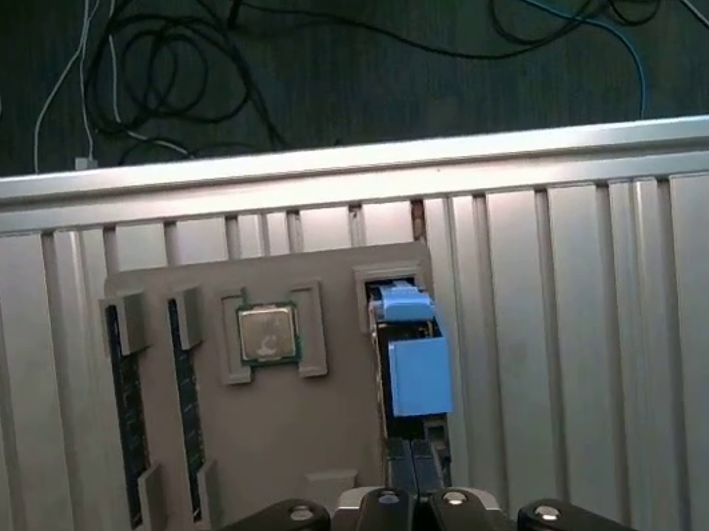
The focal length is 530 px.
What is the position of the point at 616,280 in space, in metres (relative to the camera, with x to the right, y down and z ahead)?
(0.170, 0.010, 0.334)

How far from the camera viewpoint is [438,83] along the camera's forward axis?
3.757 ft

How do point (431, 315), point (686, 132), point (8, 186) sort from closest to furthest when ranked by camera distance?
point (431, 315), point (686, 132), point (8, 186)

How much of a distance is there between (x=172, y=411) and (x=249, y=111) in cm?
94.2

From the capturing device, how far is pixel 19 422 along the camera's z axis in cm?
35.3

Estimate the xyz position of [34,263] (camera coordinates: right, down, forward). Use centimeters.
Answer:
(-20.7, -0.1, 34.9)

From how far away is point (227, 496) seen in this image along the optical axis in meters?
0.345

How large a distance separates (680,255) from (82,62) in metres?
1.274

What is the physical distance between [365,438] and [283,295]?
10.5cm

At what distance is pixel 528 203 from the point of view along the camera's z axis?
33.4cm

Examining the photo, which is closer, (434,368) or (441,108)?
(434,368)

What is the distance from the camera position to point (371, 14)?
1147 millimetres

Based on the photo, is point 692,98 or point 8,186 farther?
point 692,98

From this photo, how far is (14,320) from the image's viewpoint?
0.351 metres

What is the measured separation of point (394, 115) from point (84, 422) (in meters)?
0.947

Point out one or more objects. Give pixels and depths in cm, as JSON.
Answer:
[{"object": "grey holder tray", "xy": [333, 427], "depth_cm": 33.8}, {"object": "disk", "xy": [413, 364], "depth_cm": 18.1}, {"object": "processor chip", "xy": [269, 334], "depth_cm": 32.4}]

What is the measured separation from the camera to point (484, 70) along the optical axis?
114.0cm

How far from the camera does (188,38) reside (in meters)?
1.173
